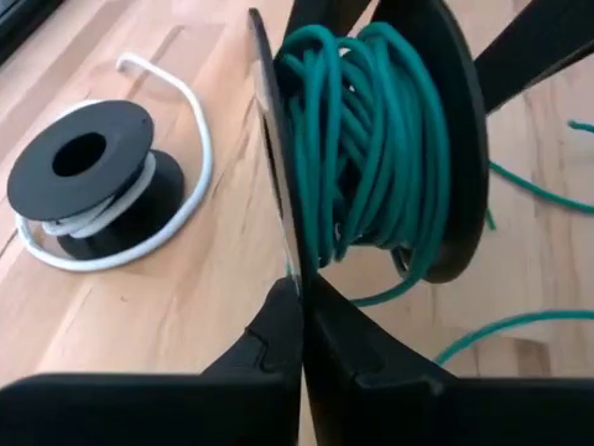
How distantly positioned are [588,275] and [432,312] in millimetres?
53

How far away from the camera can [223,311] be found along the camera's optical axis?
0.151 metres

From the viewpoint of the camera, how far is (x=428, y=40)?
3.41 inches

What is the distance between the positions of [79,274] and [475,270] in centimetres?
16.2

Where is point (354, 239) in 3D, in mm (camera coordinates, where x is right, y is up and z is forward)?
(13, -4, 96)

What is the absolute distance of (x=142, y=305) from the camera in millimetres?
158

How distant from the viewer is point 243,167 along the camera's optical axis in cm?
19.4

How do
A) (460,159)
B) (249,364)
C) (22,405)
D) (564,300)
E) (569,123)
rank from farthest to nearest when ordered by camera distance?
(569,123)
(564,300)
(460,159)
(249,364)
(22,405)

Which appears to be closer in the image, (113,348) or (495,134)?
(113,348)

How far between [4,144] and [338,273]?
0.750 feet

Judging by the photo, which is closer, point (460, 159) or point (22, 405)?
point (22, 405)

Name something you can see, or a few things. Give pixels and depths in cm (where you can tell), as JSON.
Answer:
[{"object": "white cord", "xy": [207, 155]}, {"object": "black spool", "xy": [449, 148], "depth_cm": 8.6}]

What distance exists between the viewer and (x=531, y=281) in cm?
14.2

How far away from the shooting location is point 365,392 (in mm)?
56

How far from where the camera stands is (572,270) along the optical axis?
143mm

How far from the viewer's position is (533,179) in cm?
16.6

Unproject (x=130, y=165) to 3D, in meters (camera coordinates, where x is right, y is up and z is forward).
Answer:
(-0.067, 0.023, 0.155)

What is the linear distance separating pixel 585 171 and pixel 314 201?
0.134 meters
